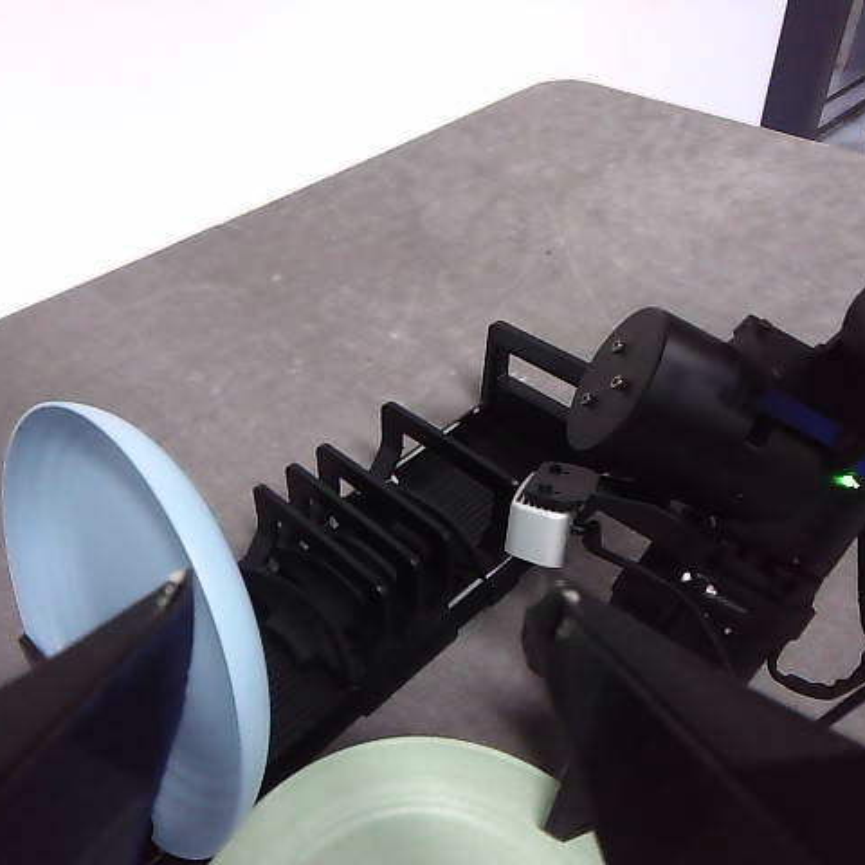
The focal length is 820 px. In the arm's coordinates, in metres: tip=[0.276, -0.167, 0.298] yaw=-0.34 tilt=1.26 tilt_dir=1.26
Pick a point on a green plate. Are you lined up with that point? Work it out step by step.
Green plate: at (411, 801)
Where the gripper would land if lowered straight down: below the picture
Gap right in the picture: about -0.004 m
Gap up in the picture: about 0.111 m
Picture right, in the arm's axes = (cos(yaw), sin(yaw)) = (cos(-0.34), sin(-0.34)) = (0.943, -0.333)
Picture up, in the arm's axes = (-sin(yaw), cos(yaw)) = (0.333, 0.943)
Move = gap right * picture right + gap up * picture up = -0.004 * (0.943, -0.333) + 0.111 * (0.333, 0.943) = (0.033, 0.106) m
New position = tip + move = (0.276, -0.167) + (0.033, 0.106) = (0.309, -0.061) m
Length of the move = sqrt(0.033^2 + 0.106^2) = 0.111 m
Lined up (within 0.02 m)? 0.111 >= 0.02, so no
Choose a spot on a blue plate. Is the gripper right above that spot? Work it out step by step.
Blue plate: at (107, 518)
Where the gripper would land if lowered straight down: below the picture
Gap right in the picture: about -0.136 m
Gap up in the picture: about 0.190 m
Picture right, in the arm's axes = (cos(yaw), sin(yaw)) = (cos(-0.34), sin(-0.34)) = (0.943, -0.333)
Picture up, in the arm's axes = (-sin(yaw), cos(yaw)) = (0.333, 0.943)
Move = gap right * picture right + gap up * picture up = -0.136 * (0.943, -0.333) + 0.190 * (0.333, 0.943) = (-0.065, 0.224) m
New position = tip + move = (0.276, -0.167) + (-0.065, 0.224) = (0.211, 0.057) m
Length of the move = sqrt((-0.065)^2 + 0.224^2) = 0.233 m
Lined up (within 0.02 m)? 0.233 >= 0.02, so no
